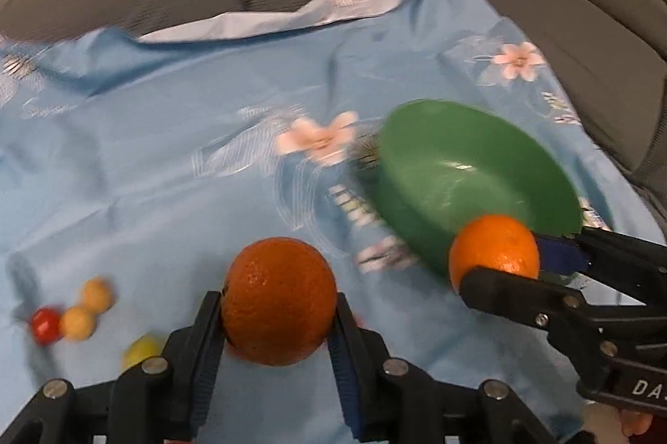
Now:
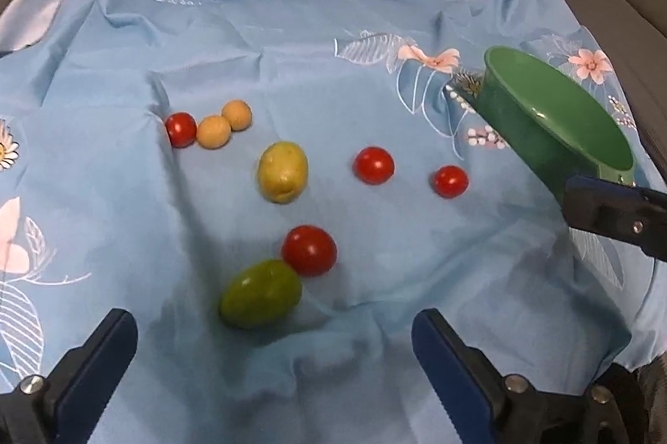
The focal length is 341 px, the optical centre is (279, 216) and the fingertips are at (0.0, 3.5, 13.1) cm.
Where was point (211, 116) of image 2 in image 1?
[73, 307]
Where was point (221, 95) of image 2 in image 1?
[83, 262]
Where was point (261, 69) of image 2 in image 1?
[120, 218]
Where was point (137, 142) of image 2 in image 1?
[13, 348]
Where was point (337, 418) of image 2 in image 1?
out of view
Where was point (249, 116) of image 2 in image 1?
[110, 296]
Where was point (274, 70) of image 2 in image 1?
[133, 216]
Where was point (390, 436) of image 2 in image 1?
out of view
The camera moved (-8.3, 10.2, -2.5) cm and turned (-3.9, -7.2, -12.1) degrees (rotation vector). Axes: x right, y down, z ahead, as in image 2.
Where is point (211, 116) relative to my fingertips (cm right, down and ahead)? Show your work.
Same point in image 1: (73, 307)
Lens distortion: too large to triangulate
Depth by eye ≈ 25.6 cm
Right of the camera ≈ -5.4 cm
Down from the camera ≈ -7.8 cm
From the fingertips = (right, down, depth) − fingertips = (-5.4, -7.8, 25.6) − (0.0, 3.5, 13.1) = (-5.4, -11.3, 12.5) cm
Between the fingers? no
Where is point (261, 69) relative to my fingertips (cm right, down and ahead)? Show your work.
Same point in image 1: (120, 218)
Lens distortion: too large to triangulate
Depth by eye ≈ 31.2 cm
Right of the camera ≈ -1.8 cm
Down from the camera ≈ -14.4 cm
From the fingertips = (right, down, depth) − fingertips = (-1.8, -14.4, 31.2) − (0.0, 3.5, 13.1) = (-1.8, -17.9, 18.1) cm
Between the fingers? no
